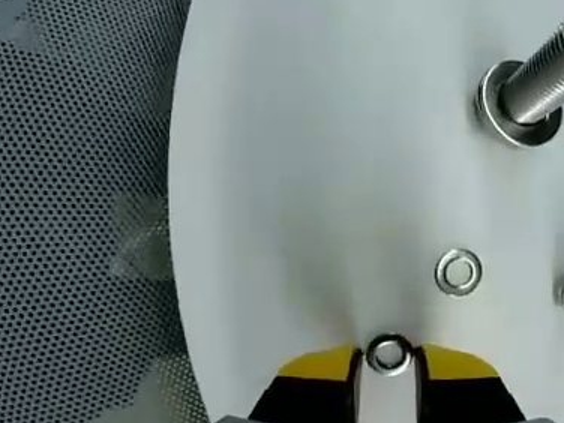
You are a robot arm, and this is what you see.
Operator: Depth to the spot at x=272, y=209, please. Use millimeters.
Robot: 135 mm
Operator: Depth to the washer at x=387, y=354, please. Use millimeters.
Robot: 119 mm
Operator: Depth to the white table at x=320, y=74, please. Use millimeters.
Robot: 132 mm
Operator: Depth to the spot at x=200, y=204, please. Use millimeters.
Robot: 146 mm
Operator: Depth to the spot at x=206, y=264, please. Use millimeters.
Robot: 144 mm
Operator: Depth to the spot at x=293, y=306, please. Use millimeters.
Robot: 131 mm
